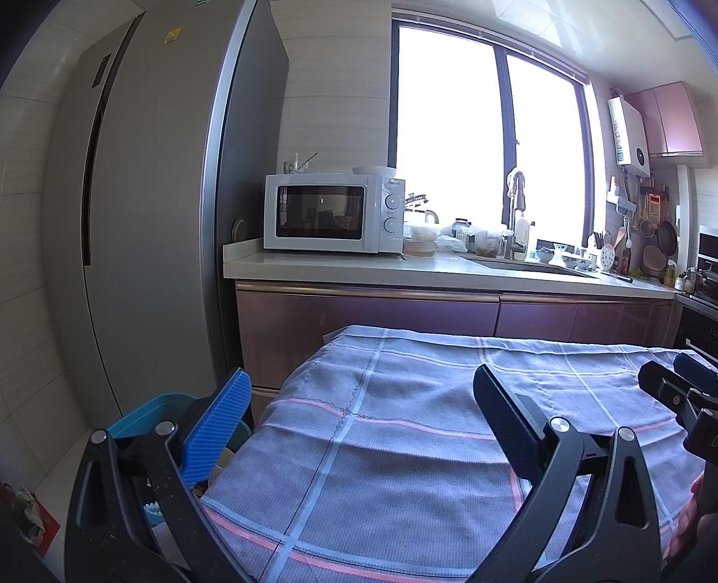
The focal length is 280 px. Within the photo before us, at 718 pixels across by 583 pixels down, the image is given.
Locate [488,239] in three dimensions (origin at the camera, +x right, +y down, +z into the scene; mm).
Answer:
(586, -231, 1170)

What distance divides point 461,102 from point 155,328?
66.84 inches

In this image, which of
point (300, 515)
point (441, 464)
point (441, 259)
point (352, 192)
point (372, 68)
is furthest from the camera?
point (372, 68)

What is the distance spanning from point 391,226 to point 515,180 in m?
0.612

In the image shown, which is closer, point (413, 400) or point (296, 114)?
point (413, 400)

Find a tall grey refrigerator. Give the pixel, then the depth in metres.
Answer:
(148, 202), 0.518 metres

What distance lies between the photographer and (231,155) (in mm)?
645

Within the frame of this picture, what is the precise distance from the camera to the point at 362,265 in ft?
2.330

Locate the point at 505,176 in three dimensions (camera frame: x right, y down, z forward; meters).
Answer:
(0.792, -0.626, 1.288)

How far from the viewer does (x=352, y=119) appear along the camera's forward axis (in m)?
1.103

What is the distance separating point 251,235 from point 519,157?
4.840 ft

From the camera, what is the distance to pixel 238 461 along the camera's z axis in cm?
18.4

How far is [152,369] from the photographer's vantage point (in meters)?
0.626

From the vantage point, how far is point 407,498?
0.166 metres

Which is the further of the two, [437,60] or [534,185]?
[534,185]

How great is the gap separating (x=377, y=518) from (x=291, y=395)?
0.582 ft

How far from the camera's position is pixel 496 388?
0.285 feet

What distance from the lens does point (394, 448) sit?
218 millimetres
